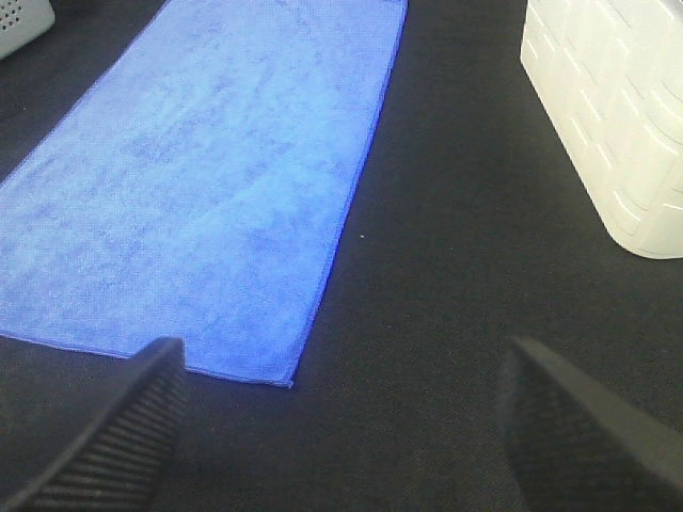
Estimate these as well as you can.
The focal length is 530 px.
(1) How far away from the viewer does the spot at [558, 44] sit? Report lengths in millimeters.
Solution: Looks like 492mm.
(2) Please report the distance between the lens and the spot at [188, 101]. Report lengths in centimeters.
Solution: Roughly 59.3cm from the viewpoint.
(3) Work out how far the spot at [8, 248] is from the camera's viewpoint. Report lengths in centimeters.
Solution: 46.0cm.
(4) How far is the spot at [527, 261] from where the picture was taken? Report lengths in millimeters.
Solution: Estimated at 428mm.
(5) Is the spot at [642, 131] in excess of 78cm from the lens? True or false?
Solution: false
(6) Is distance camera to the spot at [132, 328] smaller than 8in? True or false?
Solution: false
